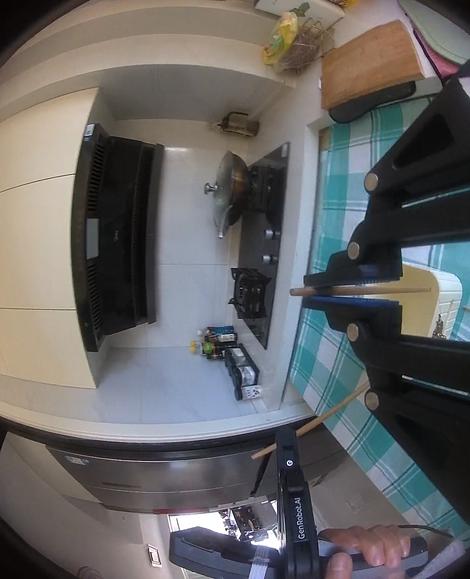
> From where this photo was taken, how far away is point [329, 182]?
53.5 cm
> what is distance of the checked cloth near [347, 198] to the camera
48.6 cm
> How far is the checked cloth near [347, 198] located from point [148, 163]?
85.3 cm
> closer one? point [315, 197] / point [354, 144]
Point [354, 144]
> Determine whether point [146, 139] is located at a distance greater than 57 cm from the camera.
Yes
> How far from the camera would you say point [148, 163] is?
80.7 cm
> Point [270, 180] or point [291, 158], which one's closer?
Point [291, 158]
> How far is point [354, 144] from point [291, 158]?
23.6 cm
